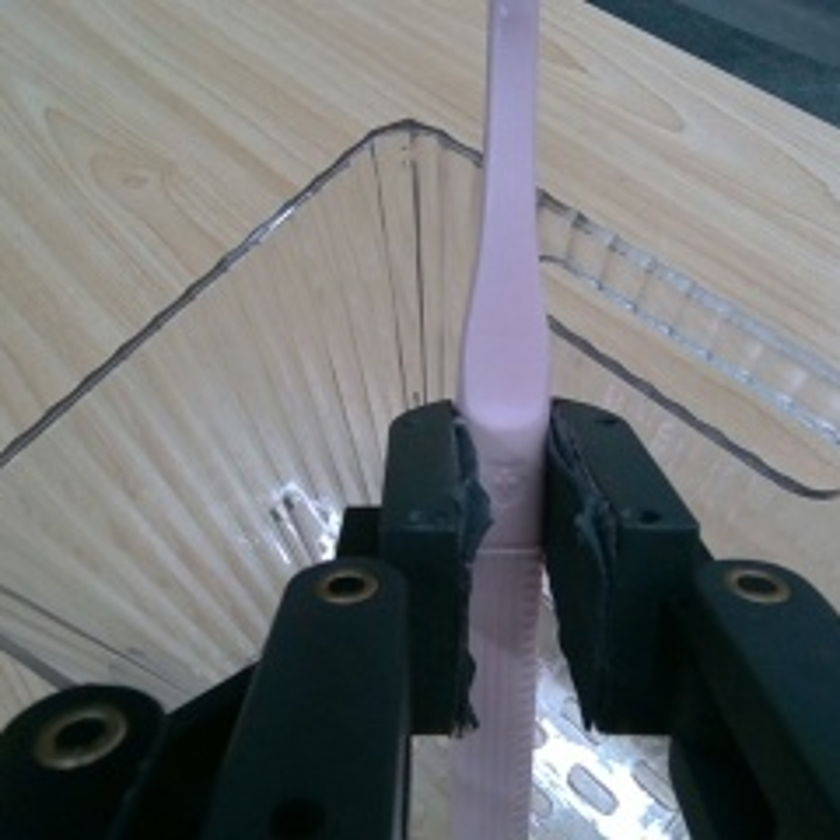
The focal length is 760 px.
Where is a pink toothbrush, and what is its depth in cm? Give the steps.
Position in the image: (505, 337)
Opposite edges: (462, 419), (546, 420)
Size in pixels = √((546 - 462)² + (420 - 419)²) = 84 px
Physical size ≈ 1.0 cm
Depth = focal length · physical size / size in pixels = 760 · 1.0 / 84 = 9.0 cm
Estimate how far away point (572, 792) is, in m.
0.171
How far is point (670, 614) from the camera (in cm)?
7.4
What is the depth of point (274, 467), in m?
0.214
